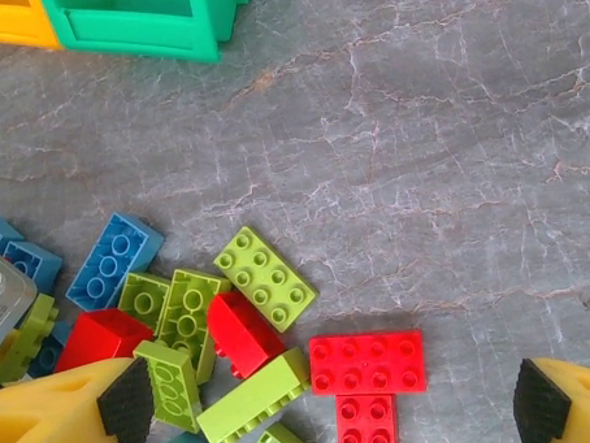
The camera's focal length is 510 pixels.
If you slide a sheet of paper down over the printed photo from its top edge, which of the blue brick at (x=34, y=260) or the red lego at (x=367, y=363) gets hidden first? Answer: The blue brick.
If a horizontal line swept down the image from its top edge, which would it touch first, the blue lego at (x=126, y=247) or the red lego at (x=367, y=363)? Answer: The blue lego.
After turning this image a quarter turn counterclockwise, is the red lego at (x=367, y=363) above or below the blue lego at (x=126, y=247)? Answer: Above.
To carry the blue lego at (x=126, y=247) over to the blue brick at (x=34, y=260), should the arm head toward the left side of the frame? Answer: Yes.
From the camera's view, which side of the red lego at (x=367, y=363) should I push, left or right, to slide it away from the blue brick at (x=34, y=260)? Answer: Left.
